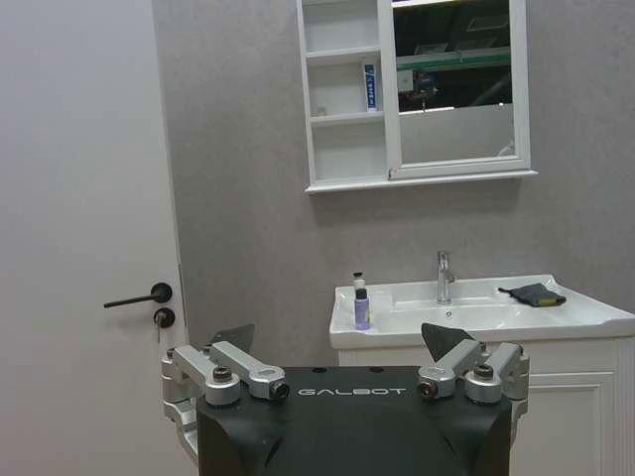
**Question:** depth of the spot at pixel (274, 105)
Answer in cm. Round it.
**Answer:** 148

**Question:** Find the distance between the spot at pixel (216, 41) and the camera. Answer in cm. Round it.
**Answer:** 147

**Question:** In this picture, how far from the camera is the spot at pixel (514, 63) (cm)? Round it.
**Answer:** 130

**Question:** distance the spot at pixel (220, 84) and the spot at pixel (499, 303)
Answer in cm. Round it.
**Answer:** 131

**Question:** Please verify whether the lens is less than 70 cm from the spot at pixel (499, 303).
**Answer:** No.

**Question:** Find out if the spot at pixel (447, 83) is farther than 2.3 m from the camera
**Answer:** No.

